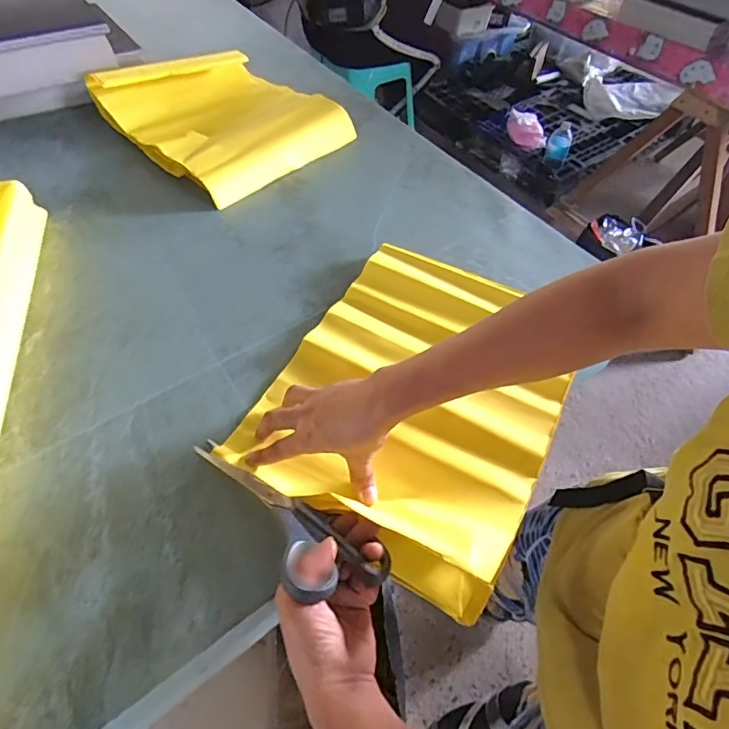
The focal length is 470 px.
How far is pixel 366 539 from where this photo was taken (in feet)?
1.30

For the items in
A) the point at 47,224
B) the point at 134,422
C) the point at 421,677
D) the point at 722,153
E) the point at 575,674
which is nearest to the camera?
the point at 575,674

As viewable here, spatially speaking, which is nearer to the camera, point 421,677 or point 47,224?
point 47,224

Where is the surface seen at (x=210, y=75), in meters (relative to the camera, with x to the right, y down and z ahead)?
(-0.268, -0.511, 0.826)

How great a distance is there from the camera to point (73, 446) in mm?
477

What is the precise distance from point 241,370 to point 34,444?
0.632ft

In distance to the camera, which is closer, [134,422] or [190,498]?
[190,498]

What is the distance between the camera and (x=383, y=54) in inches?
60.95

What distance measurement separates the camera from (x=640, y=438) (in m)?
1.39

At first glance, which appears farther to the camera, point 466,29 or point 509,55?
point 509,55

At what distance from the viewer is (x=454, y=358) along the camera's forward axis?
0.36 meters

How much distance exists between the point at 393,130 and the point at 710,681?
835 millimetres

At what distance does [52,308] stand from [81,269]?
0.06 m

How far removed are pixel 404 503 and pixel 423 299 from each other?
0.24 meters

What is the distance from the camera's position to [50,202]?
2.294 ft

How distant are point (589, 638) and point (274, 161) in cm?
70.1

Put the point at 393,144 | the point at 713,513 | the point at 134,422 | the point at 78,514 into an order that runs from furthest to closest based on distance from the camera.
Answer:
the point at 393,144, the point at 134,422, the point at 78,514, the point at 713,513

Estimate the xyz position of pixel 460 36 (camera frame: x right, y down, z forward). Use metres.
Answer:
(0.453, -1.543, 2.082)

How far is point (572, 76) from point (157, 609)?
2.65m

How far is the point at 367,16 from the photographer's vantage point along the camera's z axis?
4.606 ft

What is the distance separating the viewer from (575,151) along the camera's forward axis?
1.82 m

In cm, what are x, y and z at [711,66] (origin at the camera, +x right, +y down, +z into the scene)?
(93.7, -80.4, 114.1)

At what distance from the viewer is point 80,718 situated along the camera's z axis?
365 mm
